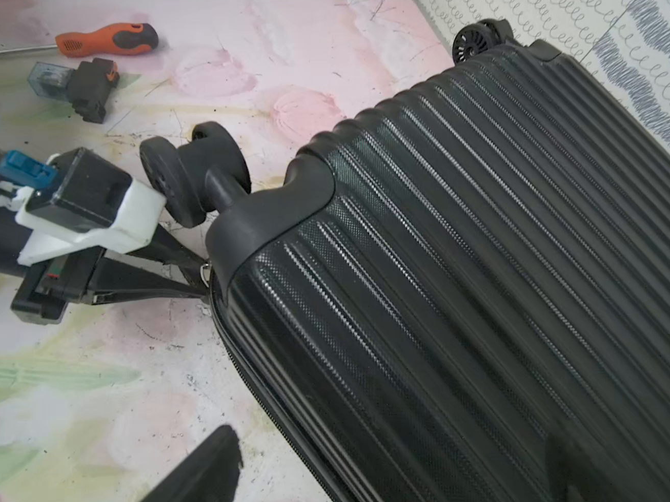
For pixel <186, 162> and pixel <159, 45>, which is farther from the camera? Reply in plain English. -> pixel <159, 45>
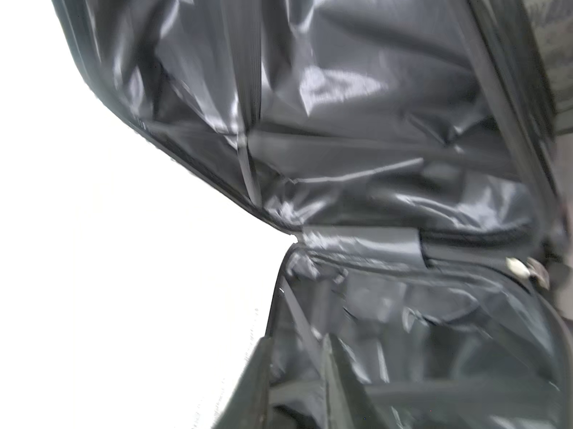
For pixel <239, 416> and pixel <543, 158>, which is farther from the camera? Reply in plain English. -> pixel <543, 158>
